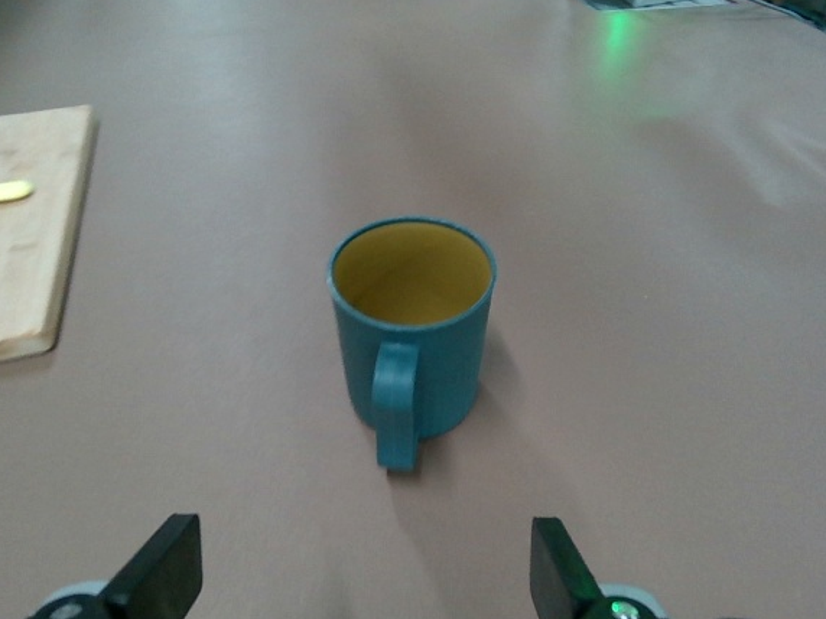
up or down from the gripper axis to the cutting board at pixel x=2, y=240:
Up.
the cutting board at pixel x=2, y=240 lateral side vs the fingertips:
Left.
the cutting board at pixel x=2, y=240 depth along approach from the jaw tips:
25 cm.
